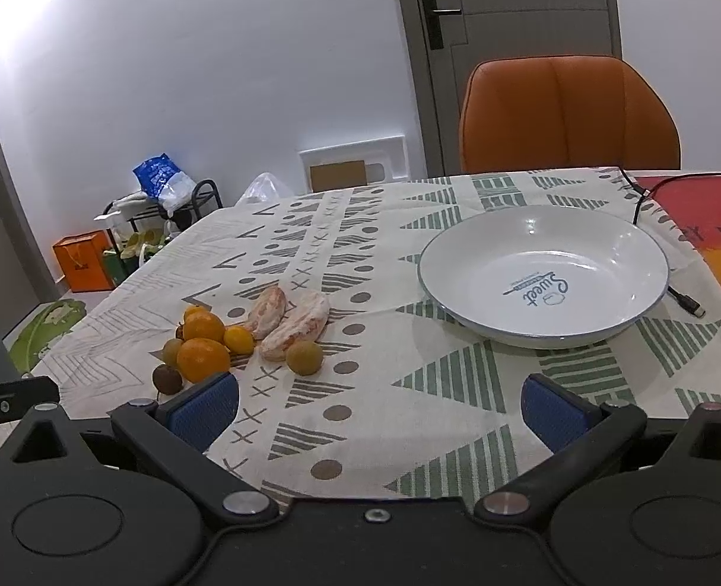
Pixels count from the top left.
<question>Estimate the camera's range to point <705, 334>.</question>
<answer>Depth: 25.8 centimetres.</answer>
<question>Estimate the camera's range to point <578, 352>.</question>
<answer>Depth: 28.6 centimetres.</answer>
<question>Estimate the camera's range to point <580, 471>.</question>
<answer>Depth: 6.3 centimetres.</answer>
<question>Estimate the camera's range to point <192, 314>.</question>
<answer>Depth: 36.8 centimetres.</answer>
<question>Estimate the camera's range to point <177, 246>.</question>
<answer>Depth: 62.4 centimetres.</answer>
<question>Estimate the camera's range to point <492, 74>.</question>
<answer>Depth: 77.0 centimetres.</answer>
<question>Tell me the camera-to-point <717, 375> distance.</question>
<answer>I'd say 22.3 centimetres.</answer>
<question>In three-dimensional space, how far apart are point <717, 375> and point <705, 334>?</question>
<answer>Somewhere around 4.7 centimetres.</answer>
